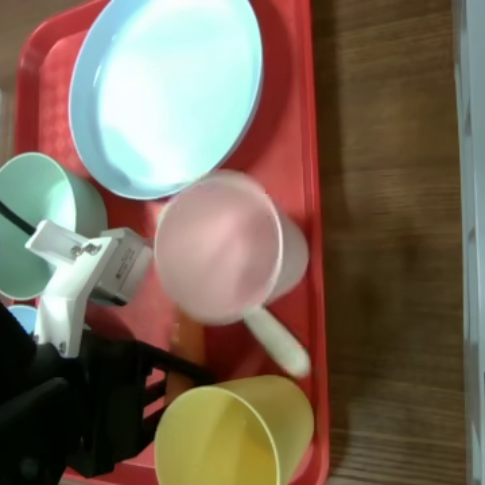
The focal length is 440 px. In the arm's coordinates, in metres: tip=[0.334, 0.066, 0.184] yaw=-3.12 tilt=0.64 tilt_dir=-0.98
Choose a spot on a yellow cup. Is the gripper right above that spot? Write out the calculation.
Yellow cup: at (235, 431)
Going straight down, the gripper lands at: (399, 324)
Offset right in the picture ≈ -0.107 m
Offset up in the picture ≈ -0.074 m
Picture right, in the arm's axes = (cos(yaw), sin(yaw)) = (cos(-3.12), sin(-3.12)) = (-1.000, -0.022)
Picture up, in the arm's axes = (-sin(yaw), cos(yaw)) = (0.022, -1.000)
Move = offset right × picture right + offset up × picture up = -0.107 × (-1.000, -0.022) + (-0.074) × (0.022, -1.000) = (0.105, 0.076) m
Target = tip + move = (0.334, 0.066) + (0.105, 0.076) = (0.439, 0.142) m
Distance to move = √(0.105² + 0.076²) = 0.130 m
Lined up (within 0.02 m)? 0.130 ≥ 0.02, so no
